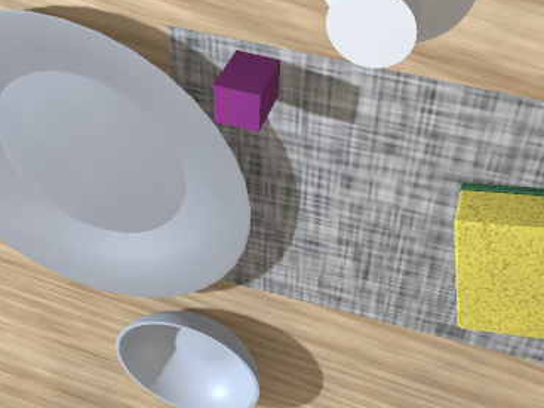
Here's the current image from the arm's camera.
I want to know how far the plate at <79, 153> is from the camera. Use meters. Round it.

0.53 m

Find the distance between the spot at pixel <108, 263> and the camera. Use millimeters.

598 mm

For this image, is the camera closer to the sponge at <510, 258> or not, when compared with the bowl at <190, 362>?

Yes

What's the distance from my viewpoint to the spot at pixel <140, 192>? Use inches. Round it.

21 in

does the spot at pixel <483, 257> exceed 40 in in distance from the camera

No

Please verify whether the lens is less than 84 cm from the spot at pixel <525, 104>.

Yes

